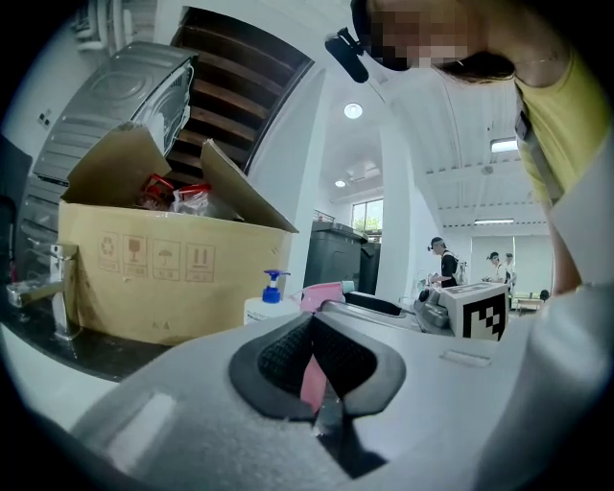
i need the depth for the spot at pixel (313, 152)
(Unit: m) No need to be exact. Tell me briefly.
Estimated at 0.68 m.
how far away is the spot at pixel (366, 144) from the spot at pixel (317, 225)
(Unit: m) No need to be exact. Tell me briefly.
Somewhere around 4.59 m.
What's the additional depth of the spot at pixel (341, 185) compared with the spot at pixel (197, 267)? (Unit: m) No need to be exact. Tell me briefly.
6.21 m, approximately.
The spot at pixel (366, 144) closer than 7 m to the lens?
yes
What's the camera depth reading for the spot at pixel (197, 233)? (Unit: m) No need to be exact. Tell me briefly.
Close to 0.21 m.
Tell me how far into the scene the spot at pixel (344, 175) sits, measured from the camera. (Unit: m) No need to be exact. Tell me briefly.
Depth: 5.92 m.
